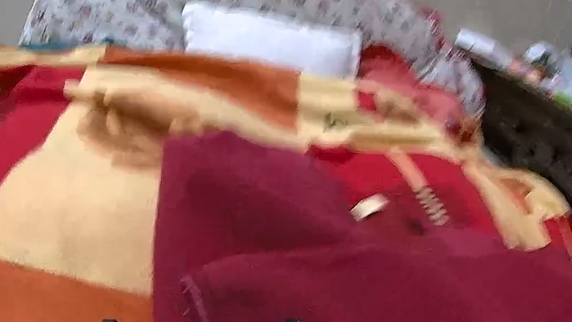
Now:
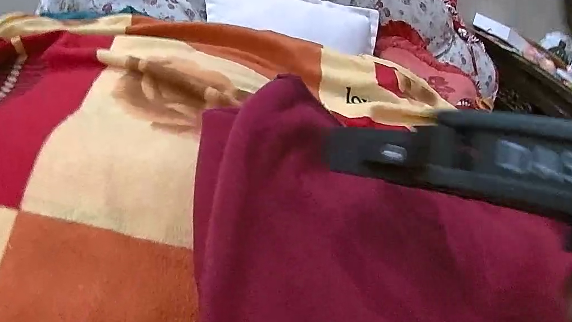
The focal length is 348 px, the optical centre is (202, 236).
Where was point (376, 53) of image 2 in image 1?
[359, 75]
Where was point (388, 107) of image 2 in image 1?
[366, 132]
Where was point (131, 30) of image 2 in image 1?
[104, 61]
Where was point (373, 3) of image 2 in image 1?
[354, 25]
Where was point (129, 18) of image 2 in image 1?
[103, 50]
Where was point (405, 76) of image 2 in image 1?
[385, 99]
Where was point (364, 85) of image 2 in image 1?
[343, 110]
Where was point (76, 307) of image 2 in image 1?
out of view
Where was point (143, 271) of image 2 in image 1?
[95, 317]
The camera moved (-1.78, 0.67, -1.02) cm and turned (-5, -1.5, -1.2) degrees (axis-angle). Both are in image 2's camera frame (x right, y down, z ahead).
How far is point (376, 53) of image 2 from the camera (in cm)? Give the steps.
Same point in image 1: (359, 75)
Lens distortion: too large to triangulate
Estimated depth: about 67.3 cm
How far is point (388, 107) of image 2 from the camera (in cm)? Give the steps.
Same point in image 1: (366, 132)
Lens distortion: too large to triangulate
Estimated depth: about 37.4 cm
